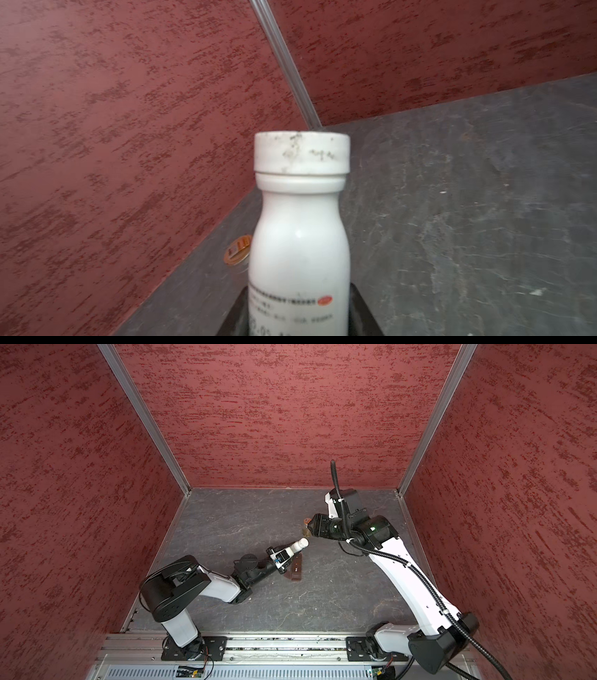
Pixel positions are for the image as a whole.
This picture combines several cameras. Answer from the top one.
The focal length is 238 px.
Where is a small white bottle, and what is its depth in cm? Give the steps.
Pixel: (299, 246)
Opposite edges: (249, 253), (349, 253)
Apparent span = 349 − 249 = 100 px
Real span ≈ 3.1 cm
Depth = focal length × real span ÷ apparent span = 238 × 3.1 ÷ 100 = 7.4 cm
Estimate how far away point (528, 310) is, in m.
0.18
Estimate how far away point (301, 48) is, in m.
0.71
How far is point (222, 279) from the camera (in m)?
0.39
